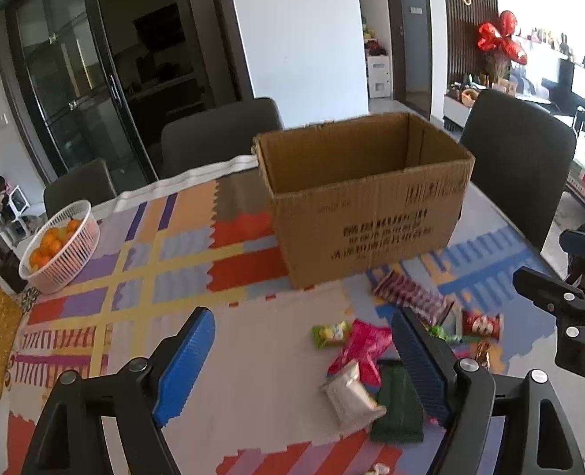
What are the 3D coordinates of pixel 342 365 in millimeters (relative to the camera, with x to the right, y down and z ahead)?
(49, 127, 246)

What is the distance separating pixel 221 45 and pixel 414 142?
4.139ft

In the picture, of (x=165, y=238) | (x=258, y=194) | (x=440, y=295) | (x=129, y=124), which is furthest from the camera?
(x=129, y=124)

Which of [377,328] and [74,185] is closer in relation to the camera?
[377,328]

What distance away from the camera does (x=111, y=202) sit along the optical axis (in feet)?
2.128

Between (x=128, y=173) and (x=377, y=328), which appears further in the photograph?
(x=128, y=173)

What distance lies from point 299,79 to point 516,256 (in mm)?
1255

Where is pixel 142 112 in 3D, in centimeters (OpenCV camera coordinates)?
(-189.6, -156.4, 276.8)

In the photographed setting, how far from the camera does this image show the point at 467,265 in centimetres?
31.8

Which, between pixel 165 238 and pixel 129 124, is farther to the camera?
pixel 129 124

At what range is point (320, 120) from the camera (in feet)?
4.483

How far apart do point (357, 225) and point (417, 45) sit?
11.559 ft

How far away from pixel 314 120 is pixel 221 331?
130.7cm

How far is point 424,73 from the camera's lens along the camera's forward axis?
262.1cm

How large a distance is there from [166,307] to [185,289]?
0.040m

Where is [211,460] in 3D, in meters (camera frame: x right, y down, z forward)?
(-0.086, 0.228, 0.199)

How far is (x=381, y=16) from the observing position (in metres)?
2.479

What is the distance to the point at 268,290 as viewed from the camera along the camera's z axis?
0.351m

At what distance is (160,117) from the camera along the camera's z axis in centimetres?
285.9

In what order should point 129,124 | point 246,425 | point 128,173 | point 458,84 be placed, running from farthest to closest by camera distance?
point 458,84, point 128,173, point 129,124, point 246,425

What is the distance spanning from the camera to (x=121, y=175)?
1.518 metres

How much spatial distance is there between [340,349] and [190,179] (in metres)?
0.534

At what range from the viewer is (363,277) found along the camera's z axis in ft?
1.114
